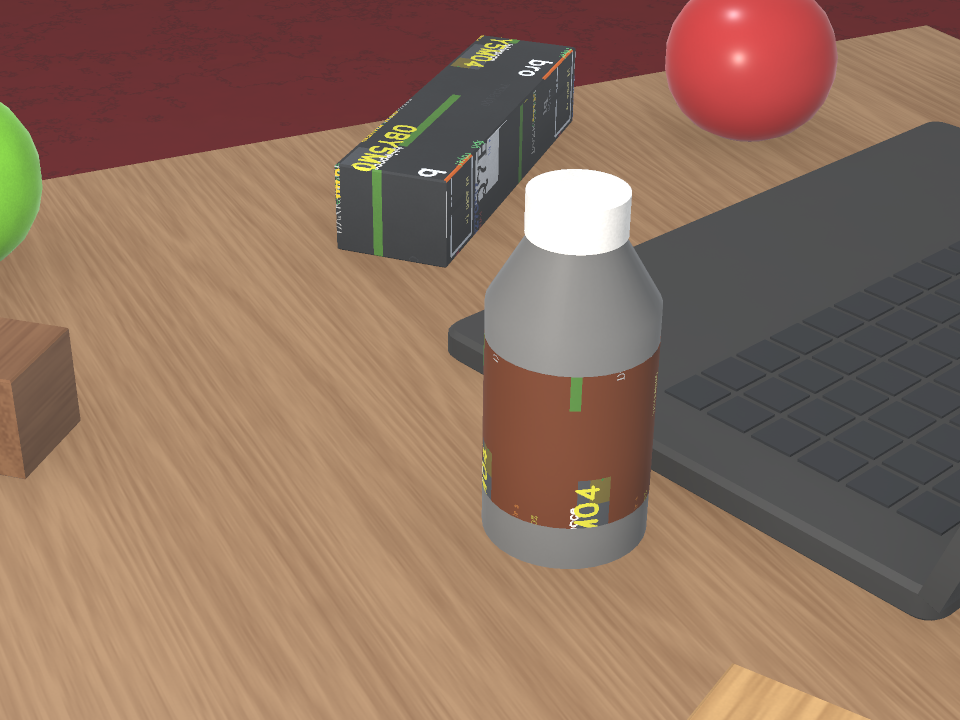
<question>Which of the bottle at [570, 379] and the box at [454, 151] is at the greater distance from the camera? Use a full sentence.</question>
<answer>Of the bottle at [570, 379] and the box at [454, 151], the camera is farther from the box.</answer>
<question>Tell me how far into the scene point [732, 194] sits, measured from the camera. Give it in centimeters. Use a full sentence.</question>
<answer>The z-distance from the camera to point [732, 194] is 73.3 cm.</answer>
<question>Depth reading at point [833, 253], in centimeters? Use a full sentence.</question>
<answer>Point [833, 253] is at a depth of 65.5 cm.</answer>
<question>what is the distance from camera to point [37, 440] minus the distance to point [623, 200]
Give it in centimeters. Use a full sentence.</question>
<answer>The distance from the camera to point [37, 440] minus the distance to point [623, 200] comes out to 8.1 cm.</answer>
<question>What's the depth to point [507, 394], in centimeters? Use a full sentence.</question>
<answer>The photo places point [507, 394] at a depth of 47.1 cm.</answer>
